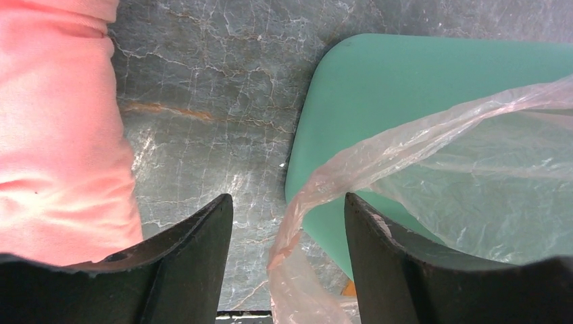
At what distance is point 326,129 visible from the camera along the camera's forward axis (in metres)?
0.208

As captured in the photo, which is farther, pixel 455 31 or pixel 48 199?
pixel 455 31

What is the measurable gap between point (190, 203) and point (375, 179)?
0.141 m

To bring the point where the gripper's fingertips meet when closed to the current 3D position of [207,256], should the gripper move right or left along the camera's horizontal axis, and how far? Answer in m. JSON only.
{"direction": "left", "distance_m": 0.027}

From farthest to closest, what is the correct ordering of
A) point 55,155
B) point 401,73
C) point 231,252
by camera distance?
point 231,252, point 401,73, point 55,155

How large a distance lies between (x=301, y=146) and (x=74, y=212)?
0.153 meters

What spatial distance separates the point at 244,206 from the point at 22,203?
0.146 m

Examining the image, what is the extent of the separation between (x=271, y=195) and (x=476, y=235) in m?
0.172

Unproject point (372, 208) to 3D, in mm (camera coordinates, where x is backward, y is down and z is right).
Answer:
(-118, 18, 33)

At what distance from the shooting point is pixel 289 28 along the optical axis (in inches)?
8.14

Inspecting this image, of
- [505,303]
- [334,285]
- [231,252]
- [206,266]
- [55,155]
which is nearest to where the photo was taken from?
[505,303]

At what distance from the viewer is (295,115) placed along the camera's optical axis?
243mm

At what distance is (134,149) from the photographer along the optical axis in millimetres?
180

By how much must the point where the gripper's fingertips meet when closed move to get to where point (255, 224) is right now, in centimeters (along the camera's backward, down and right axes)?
(-11.9, 3.8, -3.1)

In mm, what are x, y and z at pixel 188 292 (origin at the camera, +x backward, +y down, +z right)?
(-84, 37, -30)

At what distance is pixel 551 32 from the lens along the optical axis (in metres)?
0.497

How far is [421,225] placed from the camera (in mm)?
134

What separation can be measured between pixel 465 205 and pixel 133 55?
7.23 inches

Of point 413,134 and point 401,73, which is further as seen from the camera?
point 401,73

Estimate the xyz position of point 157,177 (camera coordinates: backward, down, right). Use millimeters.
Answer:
(-196, 10, -90)

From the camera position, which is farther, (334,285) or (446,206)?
(334,285)

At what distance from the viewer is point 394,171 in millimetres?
140

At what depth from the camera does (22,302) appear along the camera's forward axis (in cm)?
3.7

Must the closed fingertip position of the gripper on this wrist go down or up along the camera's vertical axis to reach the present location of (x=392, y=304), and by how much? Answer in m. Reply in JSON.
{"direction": "down", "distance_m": 0.020}

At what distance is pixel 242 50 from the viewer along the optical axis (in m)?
0.194

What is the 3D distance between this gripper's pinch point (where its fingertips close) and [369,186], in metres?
0.043

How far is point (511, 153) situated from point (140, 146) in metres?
0.198
